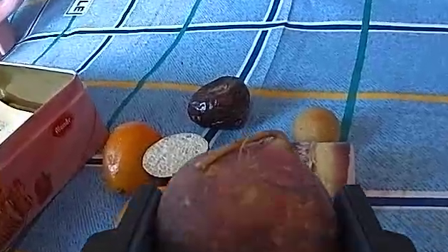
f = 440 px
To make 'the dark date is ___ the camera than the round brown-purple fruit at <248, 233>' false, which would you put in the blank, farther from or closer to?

closer to

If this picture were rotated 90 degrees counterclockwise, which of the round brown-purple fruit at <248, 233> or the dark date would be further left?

the dark date

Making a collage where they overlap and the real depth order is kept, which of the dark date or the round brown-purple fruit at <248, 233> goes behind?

the dark date

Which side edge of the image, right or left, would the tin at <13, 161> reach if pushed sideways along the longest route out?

right

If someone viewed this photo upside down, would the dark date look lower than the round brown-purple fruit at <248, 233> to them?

yes

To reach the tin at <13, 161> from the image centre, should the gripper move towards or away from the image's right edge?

away from

